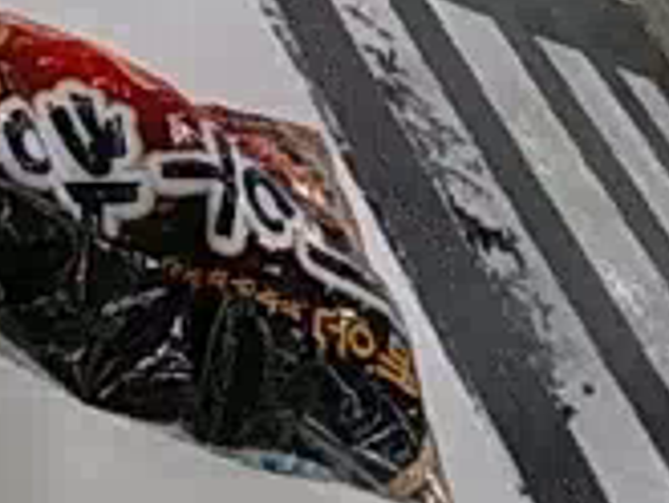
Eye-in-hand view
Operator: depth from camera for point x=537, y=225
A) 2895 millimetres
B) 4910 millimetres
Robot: A
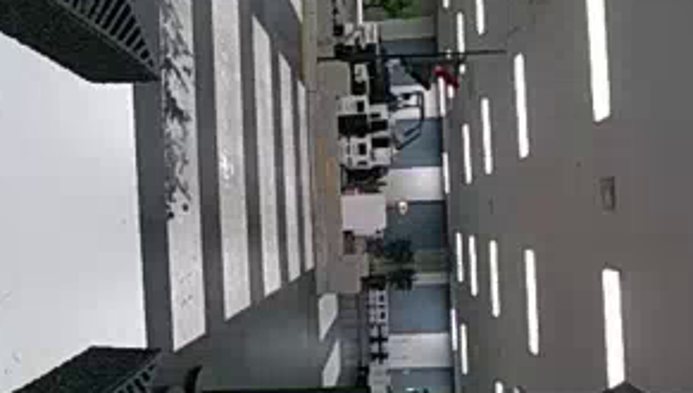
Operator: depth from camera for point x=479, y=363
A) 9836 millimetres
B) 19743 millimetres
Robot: A
